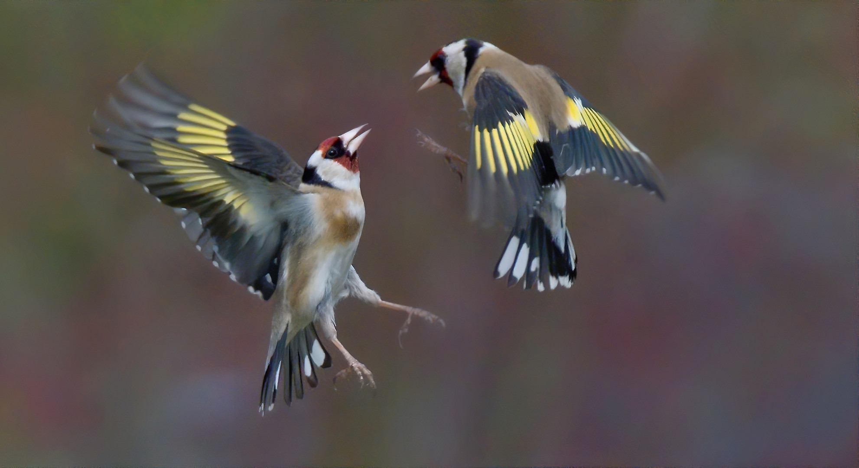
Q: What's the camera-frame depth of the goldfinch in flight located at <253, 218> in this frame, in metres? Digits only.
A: 0.471
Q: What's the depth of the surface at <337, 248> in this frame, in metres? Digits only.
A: 0.490
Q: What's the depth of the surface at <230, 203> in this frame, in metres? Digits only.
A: 0.462
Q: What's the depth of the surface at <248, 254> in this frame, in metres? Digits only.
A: 0.479
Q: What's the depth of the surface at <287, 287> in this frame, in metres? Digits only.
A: 0.498
